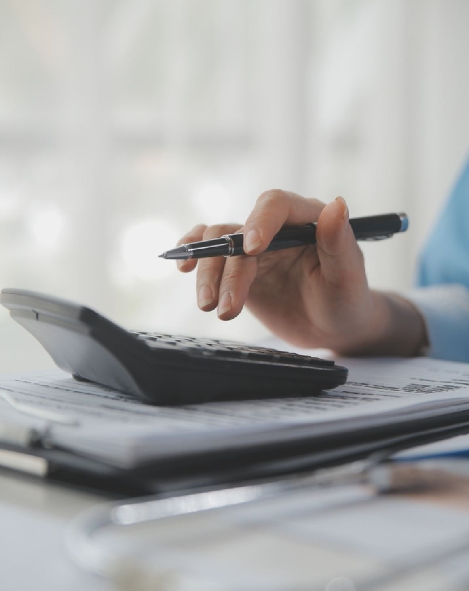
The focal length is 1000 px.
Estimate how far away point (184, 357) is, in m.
0.42
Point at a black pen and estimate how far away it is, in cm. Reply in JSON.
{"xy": [288, 238], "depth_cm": 54.1}
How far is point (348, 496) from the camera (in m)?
0.37
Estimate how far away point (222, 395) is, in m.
0.43
